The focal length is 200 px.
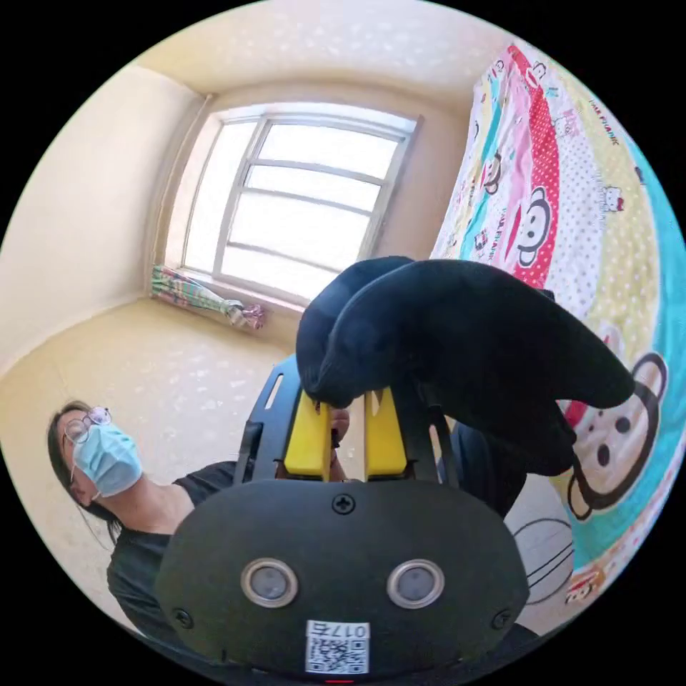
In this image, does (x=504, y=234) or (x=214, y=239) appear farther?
(x=214, y=239)

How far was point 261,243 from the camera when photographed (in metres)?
1.652

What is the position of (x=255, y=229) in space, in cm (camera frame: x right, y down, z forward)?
(-83.0, -116.1, 160.0)

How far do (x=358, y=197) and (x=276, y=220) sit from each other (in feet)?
2.499

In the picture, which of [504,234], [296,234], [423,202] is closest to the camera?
[504,234]

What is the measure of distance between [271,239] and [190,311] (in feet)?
3.503

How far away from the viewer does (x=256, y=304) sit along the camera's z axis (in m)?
1.644

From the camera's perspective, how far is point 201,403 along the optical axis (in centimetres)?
88.0

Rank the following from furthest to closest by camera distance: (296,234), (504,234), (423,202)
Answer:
1. (296,234)
2. (423,202)
3. (504,234)

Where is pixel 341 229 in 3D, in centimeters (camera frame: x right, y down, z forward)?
(-0.6, -105.1, 155.6)

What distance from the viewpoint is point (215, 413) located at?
34.28 inches

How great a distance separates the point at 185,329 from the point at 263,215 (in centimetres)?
124.0

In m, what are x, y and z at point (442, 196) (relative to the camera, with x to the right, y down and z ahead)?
(0.727, -1.122, 1.089)

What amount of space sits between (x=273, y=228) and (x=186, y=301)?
1089mm

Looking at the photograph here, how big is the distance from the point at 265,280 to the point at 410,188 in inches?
58.53

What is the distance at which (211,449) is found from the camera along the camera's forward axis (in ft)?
2.319

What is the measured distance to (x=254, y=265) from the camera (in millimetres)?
1731

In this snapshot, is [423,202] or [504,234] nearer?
[504,234]

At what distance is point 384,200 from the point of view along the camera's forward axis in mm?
1239

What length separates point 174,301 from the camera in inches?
61.87

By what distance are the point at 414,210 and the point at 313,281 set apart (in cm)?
104.6

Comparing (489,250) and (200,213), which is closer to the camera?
(489,250)

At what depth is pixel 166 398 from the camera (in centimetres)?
79.3
